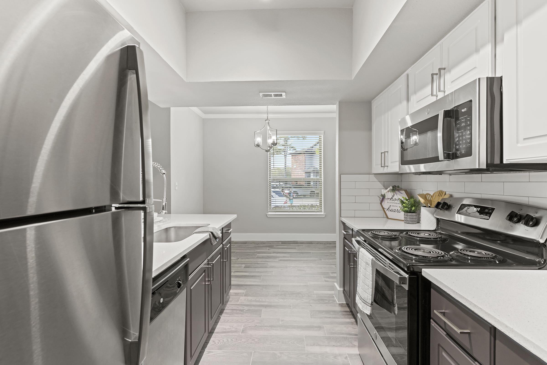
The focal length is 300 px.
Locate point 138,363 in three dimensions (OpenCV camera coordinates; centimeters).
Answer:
(-35, 46, 76)

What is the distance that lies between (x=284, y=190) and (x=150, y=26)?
4574 mm

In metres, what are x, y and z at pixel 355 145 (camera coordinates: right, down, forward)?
(0.89, -0.40, 3.21)

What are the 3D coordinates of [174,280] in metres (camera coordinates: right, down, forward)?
(-0.48, 0.48, 1.45)

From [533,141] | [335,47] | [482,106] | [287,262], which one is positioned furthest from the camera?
[287,262]

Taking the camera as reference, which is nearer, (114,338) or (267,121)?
(114,338)

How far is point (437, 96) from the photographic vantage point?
1.78 meters

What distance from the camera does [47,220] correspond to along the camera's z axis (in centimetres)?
53

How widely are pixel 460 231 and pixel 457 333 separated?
1.12 meters

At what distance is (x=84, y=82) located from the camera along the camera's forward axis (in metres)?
0.58

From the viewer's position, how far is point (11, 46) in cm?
43

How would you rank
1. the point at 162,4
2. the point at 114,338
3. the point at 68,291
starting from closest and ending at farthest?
the point at 68,291 → the point at 114,338 → the point at 162,4

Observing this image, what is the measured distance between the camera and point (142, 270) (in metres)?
0.79

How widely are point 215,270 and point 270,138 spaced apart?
2648mm

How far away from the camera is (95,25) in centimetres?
61

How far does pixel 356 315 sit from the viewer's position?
2.65 metres

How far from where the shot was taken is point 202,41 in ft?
8.16

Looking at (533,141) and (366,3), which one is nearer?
(533,141)

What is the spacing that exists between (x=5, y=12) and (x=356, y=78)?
7.71 feet

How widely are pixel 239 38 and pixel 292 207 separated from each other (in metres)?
4.13

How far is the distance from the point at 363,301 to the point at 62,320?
186cm

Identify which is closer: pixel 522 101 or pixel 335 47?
pixel 522 101

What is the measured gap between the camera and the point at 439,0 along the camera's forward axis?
4.62 ft
